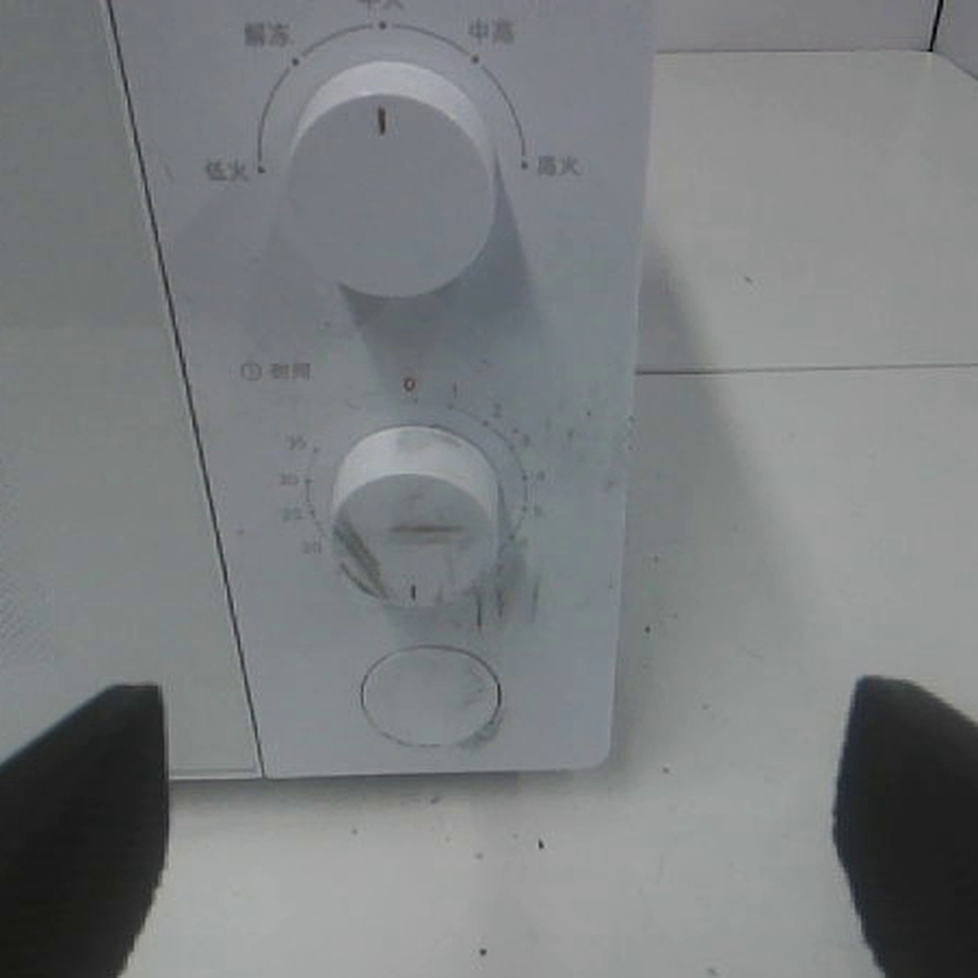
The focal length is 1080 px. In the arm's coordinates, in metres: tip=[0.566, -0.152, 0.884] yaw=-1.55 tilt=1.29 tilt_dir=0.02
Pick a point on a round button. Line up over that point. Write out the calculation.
Round button: at (433, 697)
Spot straight below the gripper: below the image
Offset right in the image ≈ -0.014 m
Offset up in the image ≈ 0.111 m
Image right, in the arm's axes = (cos(yaw), sin(yaw)) = (cos(-1.55), sin(-1.55)) = (0.021, -1.000)
Image up, in the arm's axes = (-sin(yaw), cos(yaw)) = (1.000, 0.021)
Move = offset right · image right + offset up · image up = -0.014 · (0.021, -1.000) + 0.111 · (1.000, 0.021) = (0.111, 0.016) m
New position = tip + move = (0.566, -0.152) + (0.111, 0.016) = (0.677, -0.136) m
Distance to move = √(0.111² + 0.016²) = 0.112 m
Lined up to begin with (within 0.02 m)? 0.112 ≥ 0.02, so no
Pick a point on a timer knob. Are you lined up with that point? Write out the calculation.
Timer knob: at (420, 507)
Spot straight below the gripper: below the image
Offset right in the image ≈ -0.015 m
Offset up in the image ≈ 0.100 m
Image right, in the arm's axes = (cos(yaw), sin(yaw)) = (cos(-1.55), sin(-1.55)) = (0.021, -1.000)
Image up, in the arm's axes = (-sin(yaw), cos(yaw)) = (1.000, 0.021)
Move = offset right · image right + offset up · image up = -0.015 · (0.021, -1.000) + 0.100 · (1.000, 0.021) = (0.100, 0.017) m
New position = tip + move = (0.566, -0.152) + (0.100, 0.017) = (0.666, -0.135) m
Distance to move = √(0.100² + 0.017²) = 0.101 m
Lined up (within 0.02 m)? 0.101 ≥ 0.02, so no
